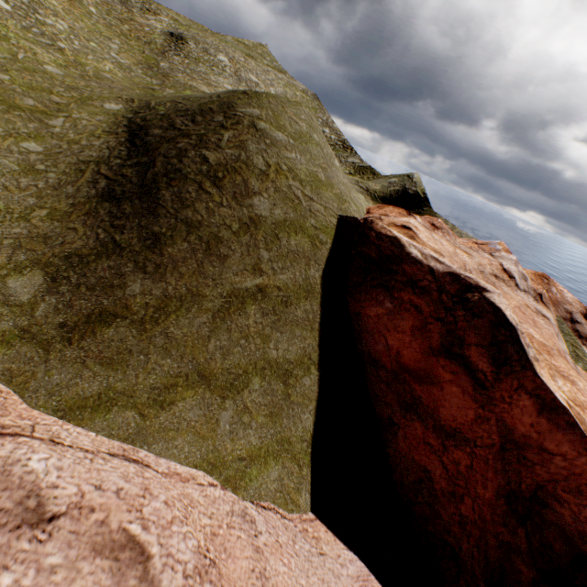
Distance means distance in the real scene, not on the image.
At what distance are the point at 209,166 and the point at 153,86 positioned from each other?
777 inches

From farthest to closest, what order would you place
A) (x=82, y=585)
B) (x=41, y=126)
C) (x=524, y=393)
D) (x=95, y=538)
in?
(x=41, y=126), (x=524, y=393), (x=95, y=538), (x=82, y=585)

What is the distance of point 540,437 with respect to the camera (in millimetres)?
12047

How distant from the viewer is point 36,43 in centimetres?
2317

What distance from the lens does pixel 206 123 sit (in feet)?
58.0

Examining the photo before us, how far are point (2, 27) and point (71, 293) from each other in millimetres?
25344

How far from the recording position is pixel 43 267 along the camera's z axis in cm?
1248

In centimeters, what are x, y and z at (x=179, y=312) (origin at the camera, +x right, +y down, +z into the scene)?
(-501, 82, 1287)

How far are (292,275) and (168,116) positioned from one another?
42.1 feet

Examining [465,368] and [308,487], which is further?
[465,368]

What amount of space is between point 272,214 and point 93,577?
14.9 m

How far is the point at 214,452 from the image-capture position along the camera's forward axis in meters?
11.4

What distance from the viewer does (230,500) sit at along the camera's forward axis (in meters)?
10.8

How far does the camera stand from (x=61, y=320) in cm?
1155

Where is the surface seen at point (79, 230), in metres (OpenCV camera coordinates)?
(-9.91, -2.91, 13.58)

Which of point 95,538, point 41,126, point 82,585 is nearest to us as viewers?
point 82,585

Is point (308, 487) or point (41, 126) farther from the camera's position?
point (41, 126)

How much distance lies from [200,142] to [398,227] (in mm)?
12773

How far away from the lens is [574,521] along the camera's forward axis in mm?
12617

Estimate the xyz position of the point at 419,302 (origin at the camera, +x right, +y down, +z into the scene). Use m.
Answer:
(6.65, 0.46, 15.47)

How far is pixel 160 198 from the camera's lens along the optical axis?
1466 cm

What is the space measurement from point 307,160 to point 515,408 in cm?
1719
